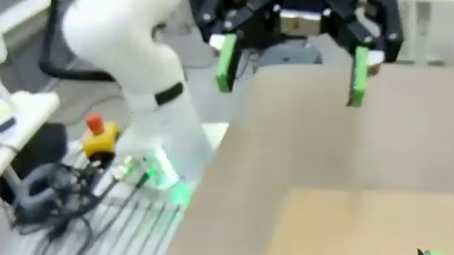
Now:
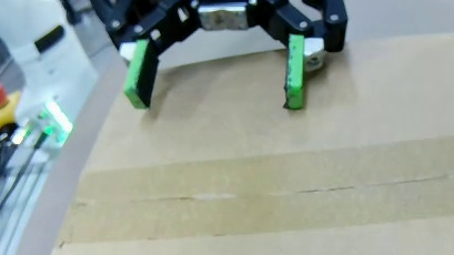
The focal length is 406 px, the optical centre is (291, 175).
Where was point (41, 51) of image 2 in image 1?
[159, 104]
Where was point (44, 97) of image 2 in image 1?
[153, 143]
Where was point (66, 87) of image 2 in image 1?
[175, 138]
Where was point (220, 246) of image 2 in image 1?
out of view
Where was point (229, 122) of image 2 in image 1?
[380, 254]
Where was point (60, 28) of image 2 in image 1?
[180, 85]
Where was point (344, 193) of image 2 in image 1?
out of view
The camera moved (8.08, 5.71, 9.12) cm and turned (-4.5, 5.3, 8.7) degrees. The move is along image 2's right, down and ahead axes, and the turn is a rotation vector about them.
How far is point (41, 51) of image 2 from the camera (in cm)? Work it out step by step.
Same point in image 1: (159, 104)
Lens distortion: too large to triangulate
Depth by eye ≈ 50.2 cm
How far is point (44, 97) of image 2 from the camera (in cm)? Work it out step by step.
Same point in image 1: (153, 143)
Lens distortion: too large to triangulate
Depth by eye ≈ 55.4 cm
